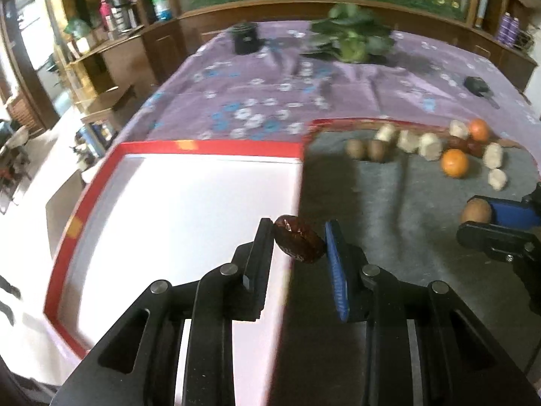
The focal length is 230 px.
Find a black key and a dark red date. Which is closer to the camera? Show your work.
Black key: at (478, 86), depth: about 34.3 cm
Dark red date: at (297, 244), depth: about 11.2 cm
Comparison: 11.2 < 34.3
Closer: dark red date
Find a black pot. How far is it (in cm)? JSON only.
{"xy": [245, 37], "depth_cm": 42.8}
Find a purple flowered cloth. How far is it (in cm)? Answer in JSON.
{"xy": [301, 91], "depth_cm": 34.5}
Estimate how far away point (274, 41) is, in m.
0.490
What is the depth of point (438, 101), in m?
0.303
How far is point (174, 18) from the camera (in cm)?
102.5
